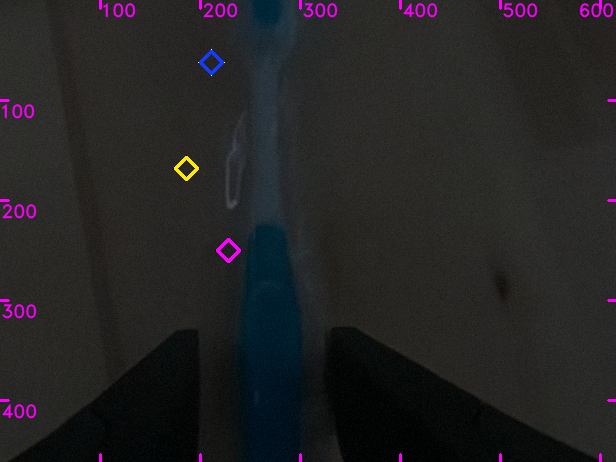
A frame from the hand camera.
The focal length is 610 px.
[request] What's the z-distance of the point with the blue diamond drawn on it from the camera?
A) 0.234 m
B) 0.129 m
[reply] B
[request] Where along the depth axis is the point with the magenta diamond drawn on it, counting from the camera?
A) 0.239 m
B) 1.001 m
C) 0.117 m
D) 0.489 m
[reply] C
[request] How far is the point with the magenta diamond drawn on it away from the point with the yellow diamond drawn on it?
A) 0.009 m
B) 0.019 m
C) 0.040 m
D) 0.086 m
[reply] B
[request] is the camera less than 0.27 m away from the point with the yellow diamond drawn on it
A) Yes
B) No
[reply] A
